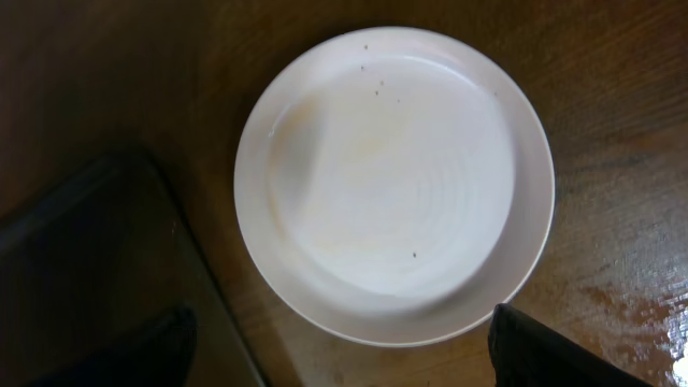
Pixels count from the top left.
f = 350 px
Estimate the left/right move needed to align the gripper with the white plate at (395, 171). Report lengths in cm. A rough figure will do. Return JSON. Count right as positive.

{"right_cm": 3}

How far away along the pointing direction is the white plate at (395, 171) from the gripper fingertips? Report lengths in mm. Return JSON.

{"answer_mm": 143}

